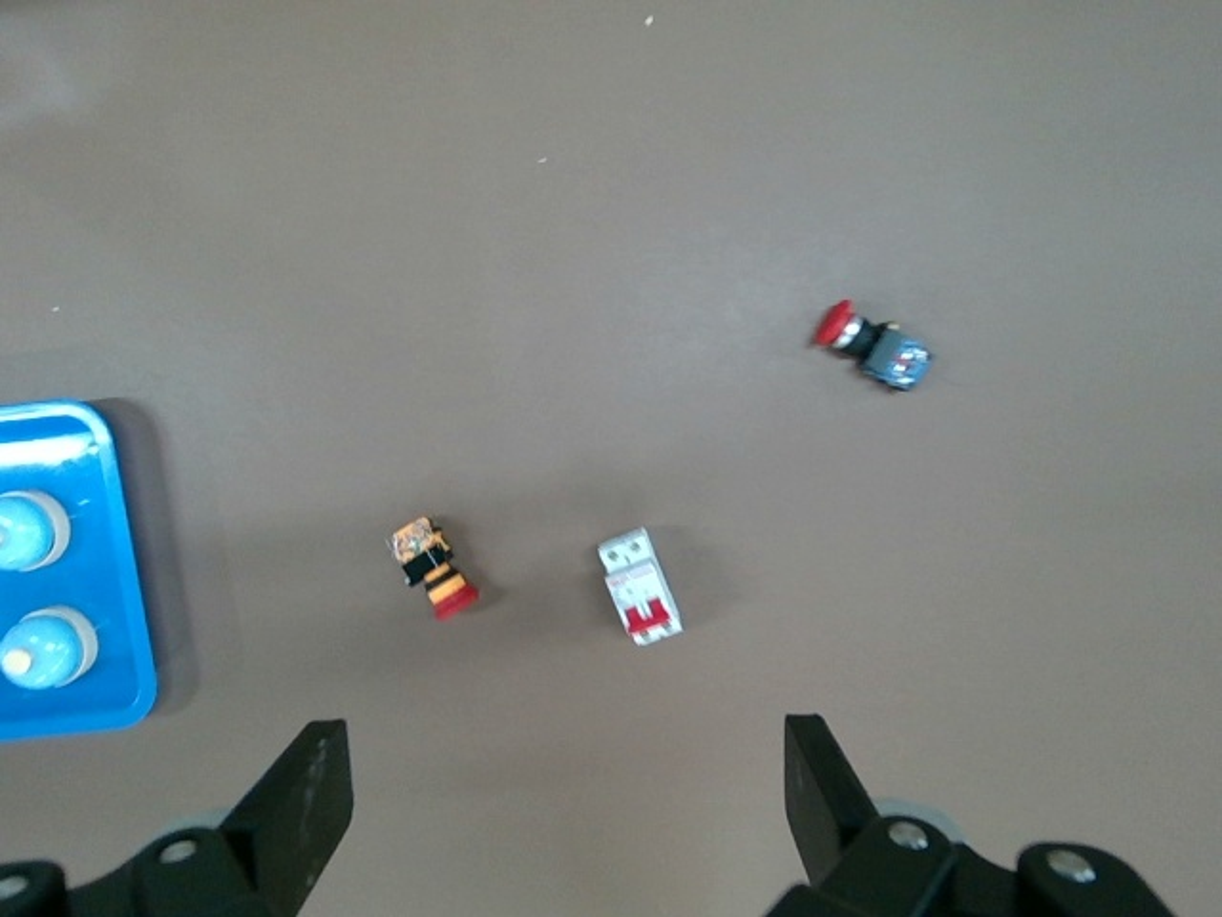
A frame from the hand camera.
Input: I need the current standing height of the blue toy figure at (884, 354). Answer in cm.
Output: 3.2
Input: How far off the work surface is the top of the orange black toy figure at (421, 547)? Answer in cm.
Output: 3.4
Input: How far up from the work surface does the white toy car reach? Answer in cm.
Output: 6.8
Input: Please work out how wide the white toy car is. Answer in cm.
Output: 3.8
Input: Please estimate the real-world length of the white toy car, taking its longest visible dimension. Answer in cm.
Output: 7.7
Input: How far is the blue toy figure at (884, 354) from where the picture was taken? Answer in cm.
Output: 53.0
